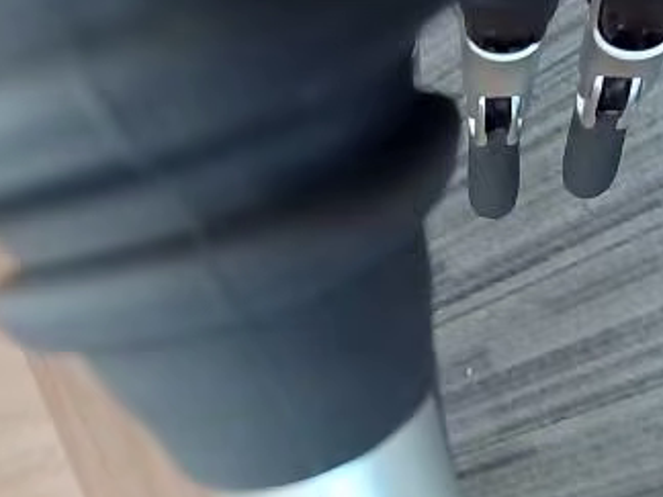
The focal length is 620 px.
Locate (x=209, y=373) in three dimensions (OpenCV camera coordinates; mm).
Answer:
(-10, 10, 50)

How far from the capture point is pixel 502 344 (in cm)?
62.3

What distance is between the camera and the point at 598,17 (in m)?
0.135

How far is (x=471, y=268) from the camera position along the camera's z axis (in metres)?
0.640

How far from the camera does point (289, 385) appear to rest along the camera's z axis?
51 mm

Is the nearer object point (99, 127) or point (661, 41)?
point (99, 127)

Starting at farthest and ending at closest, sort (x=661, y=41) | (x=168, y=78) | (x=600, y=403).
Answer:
(x=600, y=403)
(x=661, y=41)
(x=168, y=78)

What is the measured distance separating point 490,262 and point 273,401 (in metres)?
0.601

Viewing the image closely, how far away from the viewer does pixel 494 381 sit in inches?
24.73

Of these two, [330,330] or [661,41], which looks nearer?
[330,330]

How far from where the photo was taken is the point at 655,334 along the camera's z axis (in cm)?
54.3

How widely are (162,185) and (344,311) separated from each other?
0.053 ft

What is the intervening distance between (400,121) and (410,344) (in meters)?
0.020

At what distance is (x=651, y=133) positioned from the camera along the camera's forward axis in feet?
1.797

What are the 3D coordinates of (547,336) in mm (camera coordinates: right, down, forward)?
(214, 86, 598)

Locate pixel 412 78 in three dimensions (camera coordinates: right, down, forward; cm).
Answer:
(0.7, -1.4, 5.5)

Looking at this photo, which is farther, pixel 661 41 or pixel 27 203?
pixel 661 41

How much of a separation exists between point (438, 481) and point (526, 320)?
22.78 inches

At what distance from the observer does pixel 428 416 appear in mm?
62

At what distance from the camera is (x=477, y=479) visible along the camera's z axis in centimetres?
64.0

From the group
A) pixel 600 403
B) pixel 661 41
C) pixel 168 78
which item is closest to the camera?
pixel 168 78
